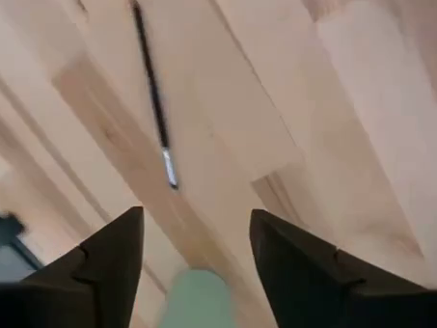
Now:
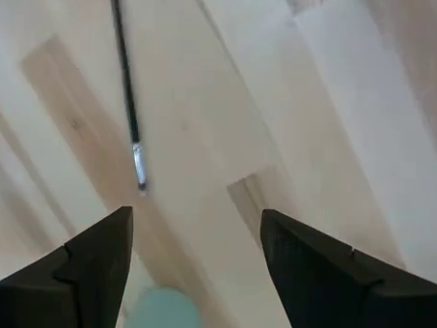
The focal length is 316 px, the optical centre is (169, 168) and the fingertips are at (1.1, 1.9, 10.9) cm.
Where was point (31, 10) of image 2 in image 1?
[58, 29]
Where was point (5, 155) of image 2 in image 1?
[45, 162]
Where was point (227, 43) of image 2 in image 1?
[247, 53]
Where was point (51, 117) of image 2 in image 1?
[85, 127]
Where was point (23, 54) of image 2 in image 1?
[54, 70]
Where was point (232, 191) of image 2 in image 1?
[256, 186]
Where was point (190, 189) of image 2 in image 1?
[217, 186]
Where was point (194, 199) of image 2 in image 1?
[221, 194]
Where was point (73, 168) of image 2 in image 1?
[109, 171]
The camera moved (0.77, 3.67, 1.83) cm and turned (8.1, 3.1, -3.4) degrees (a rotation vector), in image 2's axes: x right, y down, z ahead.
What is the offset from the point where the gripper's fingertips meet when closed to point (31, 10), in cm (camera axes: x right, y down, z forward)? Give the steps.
Same point in image 1: (58, 29)
Lens distortion: small
With the camera's turn undone = (58, 29) rotated by (-8.1, -3.1, 3.4) degrees = (52, 71)
Disparity in y = 71 - 10 = 61 px
Pixels from centre = 71 - 168 = -97 px
Depth = (focal length * move down - pixels from centre * move ahead) / disparity = (316 * 3.67 - (-97) * 1.83) / 61 = (1159.72 - (-177.51)) / 61 = 1337.23 / 61 = 21.9 cm
Right of the camera = (x - centre x) * depth / focal length = (31 - 169) * 21.9 / 316 = -9.6 cm
Down from the camera = (y - centre y) * depth / focal length = (10 - 168) * 21.9 / 316 = -10.9 cm
From the fingertips = (right, down, depth) - fingertips = (-9.6, -10.9, 21.9) - (1.1, 1.9, 10.9) = (-10.7, -12.8, 11.0) cm
Between the fingers? no
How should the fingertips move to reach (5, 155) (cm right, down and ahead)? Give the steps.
Same point in image 1: (45, 162)
Lens distortion: small
With the camera's turn undone = (45, 162) rotated by (-8.1, -3.1, 3.4) degrees = (23, 199)
Disparity in y = 199 - 155 = 44 px
Pixels from centre = 199 - 168 = 31 px
Depth = (focal length * move down - pixels from centre * move ahead) / disparity = (316 * 3.67 - 31 * 1.83) / 44 = (1159.72 - 56.73) / 44 = 1102.99 / 44 = 25.1 cm
Right of the camera = (x - centre x) * depth / focal length = (5 - 169) * 25.1 / 316 = -13.0 cm
Down from the camera = (y - centre y) * depth / focal length = (155 - 168) * 25.1 / 316 = -1.0 cm
From the fingertips = (right, down, depth) - fingertips = (-13.0, -1.0, 25.1) - (1.1, 1.9, 10.9) = (-14.1, -2.9, 14.2) cm
Between the fingers? no
